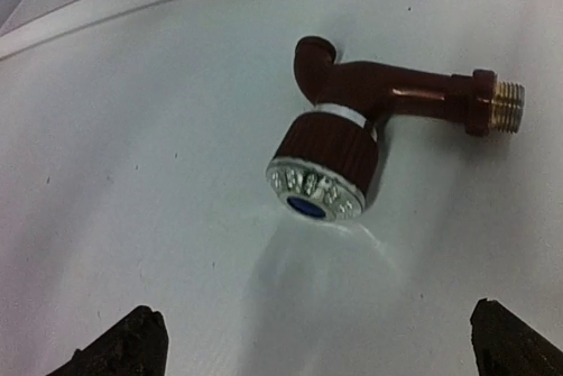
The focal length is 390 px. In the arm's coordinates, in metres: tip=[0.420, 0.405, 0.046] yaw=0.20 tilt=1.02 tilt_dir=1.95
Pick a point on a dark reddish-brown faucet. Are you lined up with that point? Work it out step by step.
Dark reddish-brown faucet: pixel (322, 166)
Where the gripper would land, going straight down: (355, 333)
Offset right in the picture ≈ -0.002 m
Offset up in the picture ≈ 0.054 m
Picture right, in the arm's axes = (cos(yaw), sin(yaw)) = (cos(0.20), sin(0.20)) = (0.980, 0.199)
Picture up, in the arm's axes = (-sin(yaw), cos(yaw)) = (-0.199, 0.980)
Move = offset right · picture right + offset up · picture up = -0.002 · (0.980, 0.199) + 0.054 · (-0.199, 0.980) = (-0.013, 0.053) m
Target = tip + move = (0.420, 0.405) + (-0.013, 0.053) = (0.407, 0.458) m
Distance to move = √((-0.013)² + 0.053²) = 0.055 m
Lined up (within 0.02 m)? 0.055 ≥ 0.02, so no
